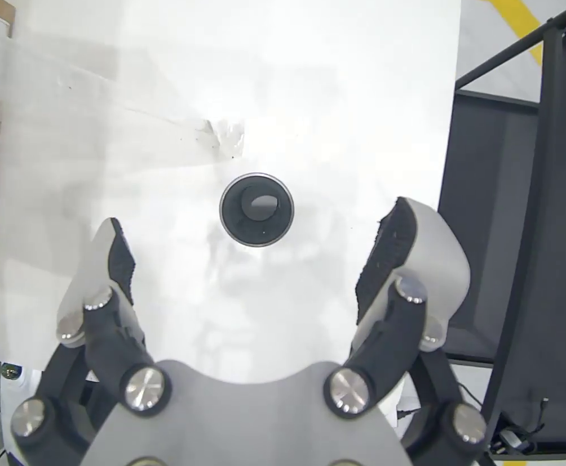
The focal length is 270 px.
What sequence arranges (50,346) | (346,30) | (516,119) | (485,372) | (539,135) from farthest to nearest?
1. (485,372)
2. (516,119)
3. (539,135)
4. (50,346)
5. (346,30)

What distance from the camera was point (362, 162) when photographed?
0.804 ft

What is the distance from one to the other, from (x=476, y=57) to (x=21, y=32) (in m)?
1.133

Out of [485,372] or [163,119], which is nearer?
[163,119]

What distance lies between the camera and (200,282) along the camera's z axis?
260 millimetres

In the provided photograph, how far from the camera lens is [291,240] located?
0.841 ft

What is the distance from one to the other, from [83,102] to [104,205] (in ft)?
0.333

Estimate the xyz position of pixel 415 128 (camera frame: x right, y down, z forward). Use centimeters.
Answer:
(11.9, -9.5, 24.1)

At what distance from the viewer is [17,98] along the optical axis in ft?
0.711

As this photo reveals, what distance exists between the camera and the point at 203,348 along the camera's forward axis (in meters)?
0.273

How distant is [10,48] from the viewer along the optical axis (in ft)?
0.670

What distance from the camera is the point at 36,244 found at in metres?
0.244

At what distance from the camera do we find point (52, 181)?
0.768 ft

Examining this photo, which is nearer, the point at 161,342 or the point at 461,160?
the point at 161,342

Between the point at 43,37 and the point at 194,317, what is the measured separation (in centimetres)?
31.5

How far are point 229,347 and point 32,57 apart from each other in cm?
34.9

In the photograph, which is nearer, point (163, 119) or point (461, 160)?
point (163, 119)

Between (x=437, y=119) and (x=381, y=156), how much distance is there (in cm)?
6.1

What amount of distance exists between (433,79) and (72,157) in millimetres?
348

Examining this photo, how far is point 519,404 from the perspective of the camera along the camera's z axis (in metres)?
0.514

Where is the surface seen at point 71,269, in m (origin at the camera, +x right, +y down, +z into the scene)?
(-0.215, 0.038, 0.251)

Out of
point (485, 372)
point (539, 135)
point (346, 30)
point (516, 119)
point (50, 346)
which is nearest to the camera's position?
point (346, 30)

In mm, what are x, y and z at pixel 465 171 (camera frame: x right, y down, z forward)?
(539, -180, 808)
